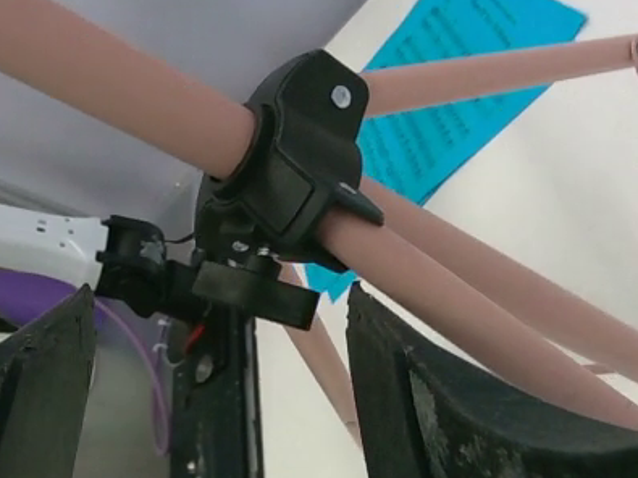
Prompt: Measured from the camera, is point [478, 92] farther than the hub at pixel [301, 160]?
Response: Yes

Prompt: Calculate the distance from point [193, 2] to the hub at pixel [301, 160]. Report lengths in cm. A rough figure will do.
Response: ~68 cm

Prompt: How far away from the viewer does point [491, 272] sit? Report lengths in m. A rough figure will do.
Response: ~0.22 m

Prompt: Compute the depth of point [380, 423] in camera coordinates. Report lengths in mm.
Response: ~106 mm

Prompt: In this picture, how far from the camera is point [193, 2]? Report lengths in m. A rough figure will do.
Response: ~0.76 m

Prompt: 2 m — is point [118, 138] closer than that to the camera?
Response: Yes

